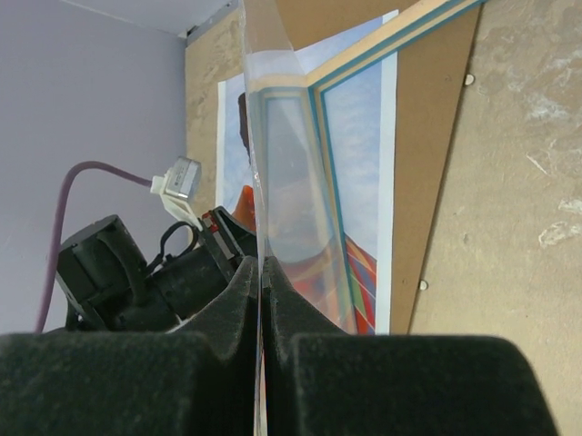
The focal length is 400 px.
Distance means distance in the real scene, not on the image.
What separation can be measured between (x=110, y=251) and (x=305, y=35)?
0.323 metres

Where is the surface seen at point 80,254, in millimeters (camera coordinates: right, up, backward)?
(-172, -30, -311)

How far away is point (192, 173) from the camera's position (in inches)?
14.56

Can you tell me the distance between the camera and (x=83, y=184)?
60.4 cm

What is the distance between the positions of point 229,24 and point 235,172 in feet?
0.735

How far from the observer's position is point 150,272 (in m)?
0.349

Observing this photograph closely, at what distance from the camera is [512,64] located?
30.6 centimetres

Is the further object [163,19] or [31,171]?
[163,19]

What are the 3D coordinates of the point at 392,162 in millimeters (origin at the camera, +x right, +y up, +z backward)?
(94, 52, -377)

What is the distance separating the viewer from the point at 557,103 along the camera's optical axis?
0.285 m

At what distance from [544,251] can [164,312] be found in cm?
30.3

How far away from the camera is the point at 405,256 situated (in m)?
0.367

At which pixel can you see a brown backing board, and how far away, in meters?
(427, 163), 0.351 meters

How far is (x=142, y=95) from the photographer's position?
0.675 meters

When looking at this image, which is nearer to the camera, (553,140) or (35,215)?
(553,140)

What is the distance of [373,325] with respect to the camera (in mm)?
393

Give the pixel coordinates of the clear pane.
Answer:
(285, 163)

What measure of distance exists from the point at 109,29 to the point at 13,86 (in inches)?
7.34

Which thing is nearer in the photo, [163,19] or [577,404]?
[577,404]
